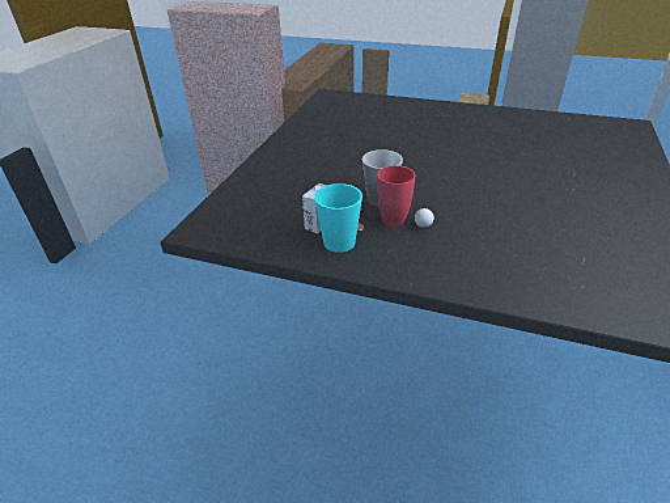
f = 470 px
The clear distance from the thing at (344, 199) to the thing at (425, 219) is 4.7 inches.
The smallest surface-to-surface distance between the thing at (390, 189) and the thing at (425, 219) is 0.6 inches.
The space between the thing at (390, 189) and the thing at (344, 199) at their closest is 2.0 inches.
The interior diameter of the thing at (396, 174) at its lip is 2.6 inches.
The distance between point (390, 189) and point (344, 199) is 3.4 inches.
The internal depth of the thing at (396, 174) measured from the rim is 3.7 inches.
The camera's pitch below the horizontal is 38 degrees.
